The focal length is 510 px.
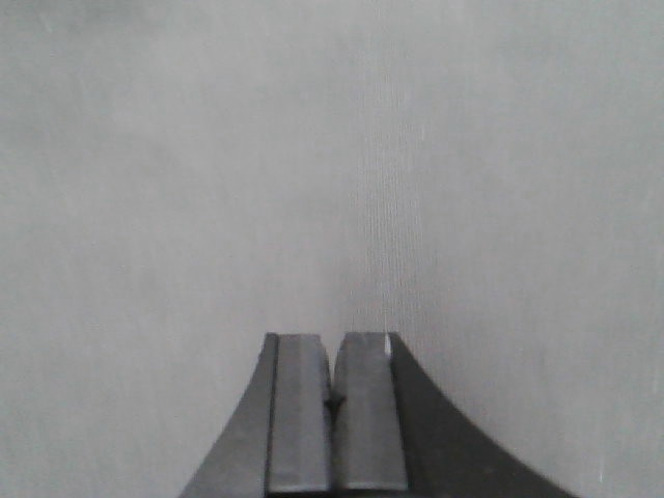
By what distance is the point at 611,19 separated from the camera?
0.475 m

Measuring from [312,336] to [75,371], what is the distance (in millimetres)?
286

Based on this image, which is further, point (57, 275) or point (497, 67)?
point (497, 67)

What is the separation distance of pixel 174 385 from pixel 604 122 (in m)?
0.367

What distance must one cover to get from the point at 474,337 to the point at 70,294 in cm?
28.1

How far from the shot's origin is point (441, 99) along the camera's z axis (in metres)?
0.443

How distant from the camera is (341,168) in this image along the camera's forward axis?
16.20 inches

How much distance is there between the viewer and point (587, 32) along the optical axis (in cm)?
46.7

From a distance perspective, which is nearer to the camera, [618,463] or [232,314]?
[618,463]

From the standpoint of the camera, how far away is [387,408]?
0.291 feet

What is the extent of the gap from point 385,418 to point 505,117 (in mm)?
380

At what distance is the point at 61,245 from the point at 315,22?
0.328m

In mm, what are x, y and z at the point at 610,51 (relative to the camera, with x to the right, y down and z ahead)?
(243, -158, 450)

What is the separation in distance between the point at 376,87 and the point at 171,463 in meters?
0.338

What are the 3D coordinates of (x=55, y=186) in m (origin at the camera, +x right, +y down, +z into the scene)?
(-0.233, -0.039, 0.440)

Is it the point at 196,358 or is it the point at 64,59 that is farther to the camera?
the point at 64,59

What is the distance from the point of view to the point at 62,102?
0.508 m

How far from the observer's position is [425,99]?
446mm

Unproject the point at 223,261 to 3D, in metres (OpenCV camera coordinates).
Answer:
(-0.077, 0.021, 0.372)

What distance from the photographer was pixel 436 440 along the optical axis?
0.253ft

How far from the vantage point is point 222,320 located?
0.344 m

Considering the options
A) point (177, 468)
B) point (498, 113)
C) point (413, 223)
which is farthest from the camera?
point (498, 113)

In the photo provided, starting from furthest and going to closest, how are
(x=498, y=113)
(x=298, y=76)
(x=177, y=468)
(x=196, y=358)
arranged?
1. (x=298, y=76)
2. (x=498, y=113)
3. (x=196, y=358)
4. (x=177, y=468)
